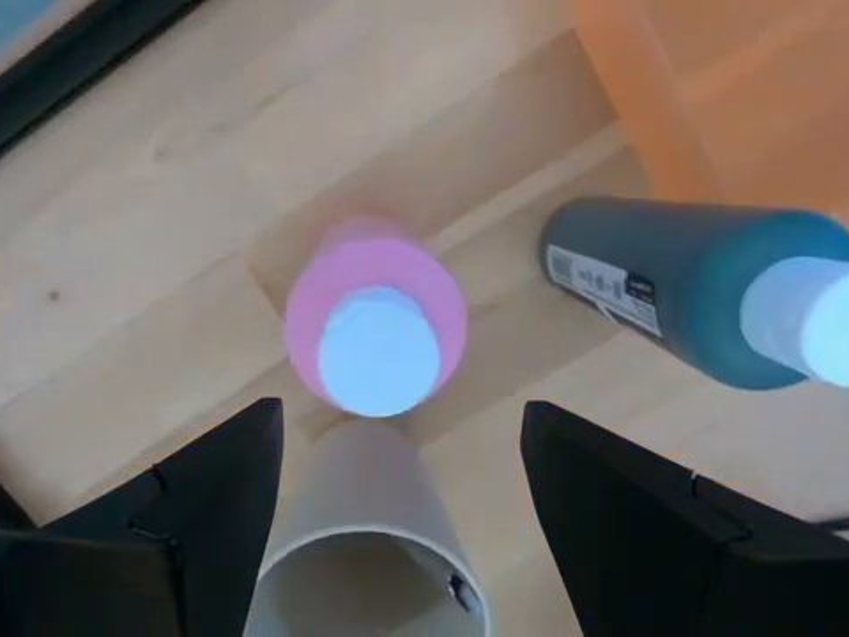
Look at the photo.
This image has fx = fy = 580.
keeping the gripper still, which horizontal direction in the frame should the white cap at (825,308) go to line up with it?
left

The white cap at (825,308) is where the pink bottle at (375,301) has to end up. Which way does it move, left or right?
right

